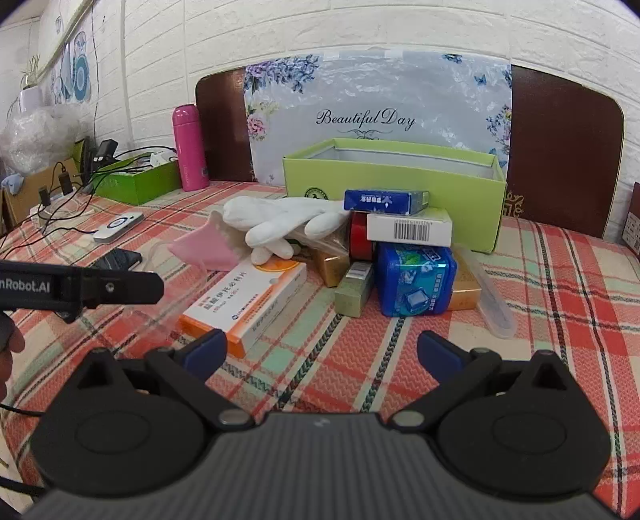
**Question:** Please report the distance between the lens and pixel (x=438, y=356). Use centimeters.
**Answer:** 10.5 centimetres

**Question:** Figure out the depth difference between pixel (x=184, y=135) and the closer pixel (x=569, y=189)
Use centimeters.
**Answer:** 22.1 centimetres

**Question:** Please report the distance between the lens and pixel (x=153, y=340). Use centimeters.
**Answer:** 22.6 centimetres

